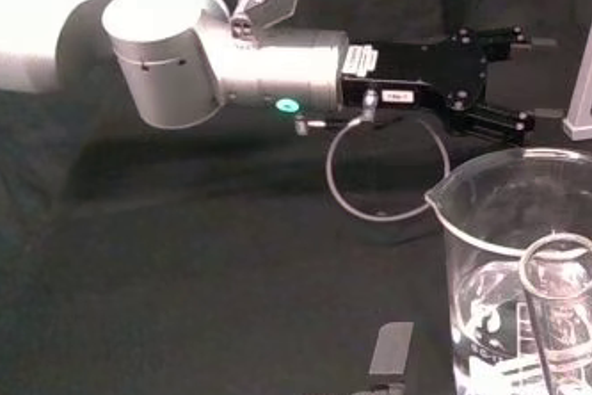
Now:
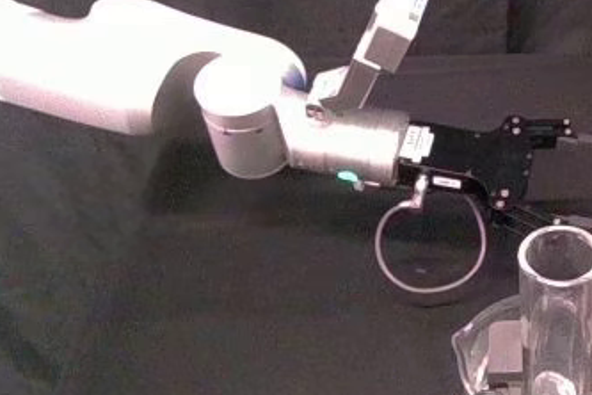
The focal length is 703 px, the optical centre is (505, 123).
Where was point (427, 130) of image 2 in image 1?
[370, 48]
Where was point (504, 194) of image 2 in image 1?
[461, 95]
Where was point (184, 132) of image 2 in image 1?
[103, 131]
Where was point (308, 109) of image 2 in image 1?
[234, 27]
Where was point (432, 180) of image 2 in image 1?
[382, 95]
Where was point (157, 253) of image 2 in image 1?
[78, 236]
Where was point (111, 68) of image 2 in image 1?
[3, 12]
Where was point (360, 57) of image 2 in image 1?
out of view
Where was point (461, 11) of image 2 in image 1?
out of view
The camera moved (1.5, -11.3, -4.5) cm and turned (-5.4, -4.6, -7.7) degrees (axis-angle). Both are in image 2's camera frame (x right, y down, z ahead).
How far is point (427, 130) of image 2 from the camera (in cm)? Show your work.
In image 1: (370, 48)
Lens distortion: small
Without the rotation = (370, 48) rotated by (5.4, 4.6, 7.7) degrees = (442, -32)
Parallax in y = -32 - 130 = -162 px
Pixels from centre = -32 - 123 = -155 px
Depth = (focal length * move down - pixels from centre * move ahead) / parallax = (703 * (-11.3) - (-155) * (-4.5)) / (-162) = (-7943.9 - 697.5) / (-162) = -8641.4 / (-162) = 53.3 cm
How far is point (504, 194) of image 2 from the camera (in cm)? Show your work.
In image 1: (461, 95)
Lens distortion: small
Without the rotation = (461, 95) rotated by (5.4, 4.6, 7.7) degrees = (526, 27)
Parallax in y = 27 - 194 = -167 px
Pixels from centre = 27 - 123 = -96 px
Depth = (focal length * move down - pixels from centre * move ahead) / parallax = (703 * (-11.3) - (-96) * (-4.5)) / (-167) = (-7943.9 - 432) / (-167) = -8375.9 / (-167) = 50.2 cm
